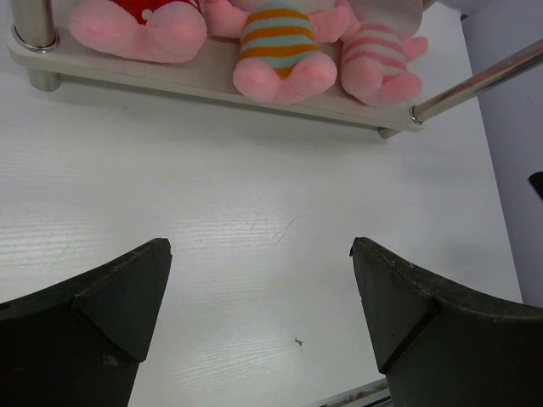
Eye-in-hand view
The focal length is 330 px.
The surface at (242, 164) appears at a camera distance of 40 cm.
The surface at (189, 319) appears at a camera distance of 33 cm.
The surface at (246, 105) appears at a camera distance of 42 cm.
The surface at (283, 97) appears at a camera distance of 32 cm.
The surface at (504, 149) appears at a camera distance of 72 cm.
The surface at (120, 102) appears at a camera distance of 35 cm.
